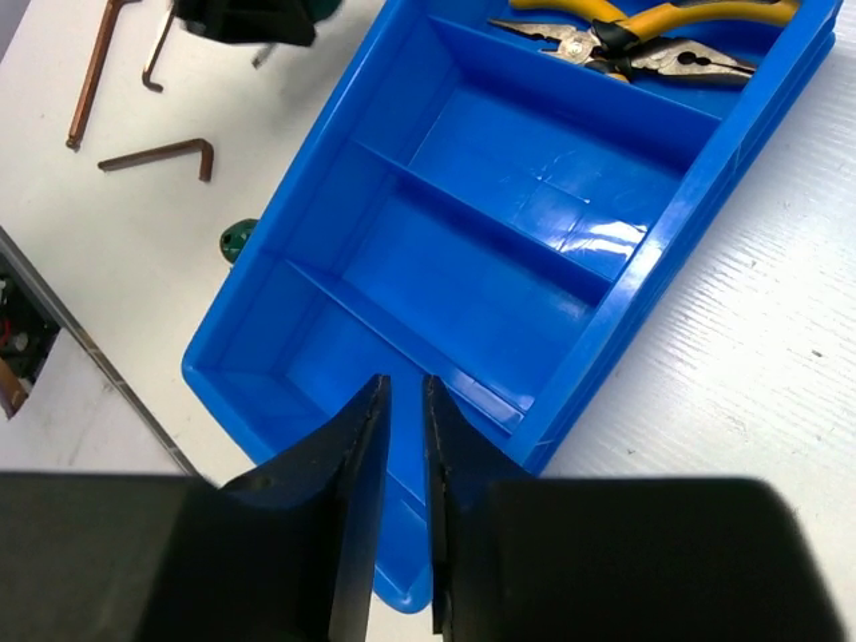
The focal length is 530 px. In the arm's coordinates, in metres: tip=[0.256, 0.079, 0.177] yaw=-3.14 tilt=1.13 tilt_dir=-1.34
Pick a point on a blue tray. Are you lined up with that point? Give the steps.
Blue tray: at (450, 237)
Going straight down, the gripper lands at: (542, 410)
Offset right in the image: about -0.055 m
Offset up in the image: about 0.109 m
Image right, in the arm's axes = (cos(yaw), sin(yaw)) = (cos(-3.14), sin(-3.14)) = (-1.000, -0.002)
Image up, in the arm's axes = (-sin(yaw), cos(yaw)) = (0.002, -1.000)
Move = offset right * image right + offset up * image up = -0.055 * (-1.000, -0.002) + 0.109 * (0.002, -1.000) = (0.055, -0.109) m
New position = tip + move = (0.256, 0.079) + (0.055, -0.109) = (0.311, -0.030) m
Length of the move = sqrt(0.055^2 + (-0.109)^2) = 0.122 m
Lined up (within 0.02 m)? 0.122 >= 0.02, so no
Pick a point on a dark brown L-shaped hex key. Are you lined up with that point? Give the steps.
Dark brown L-shaped hex key: at (191, 146)
Going straight down, the gripper lands at: (542, 410)
Offset right in the image: about -0.306 m
Offset up in the image: about 0.236 m
Image right, in the arm's axes = (cos(yaw), sin(yaw)) = (cos(-3.14), sin(-3.14)) = (-1.000, -0.002)
Image up, in the arm's axes = (-sin(yaw), cos(yaw)) = (0.002, -1.000)
Move = offset right * image right + offset up * image up = -0.306 * (-1.000, -0.002) + 0.236 * (0.002, -1.000) = (0.306, -0.235) m
New position = tip + move = (0.256, 0.079) + (0.306, -0.235) = (0.562, -0.156) m
Length of the move = sqrt(0.306^2 + (-0.235)^2) = 0.386 m
Lined up (within 0.02 m)? 0.386 >= 0.02, so no
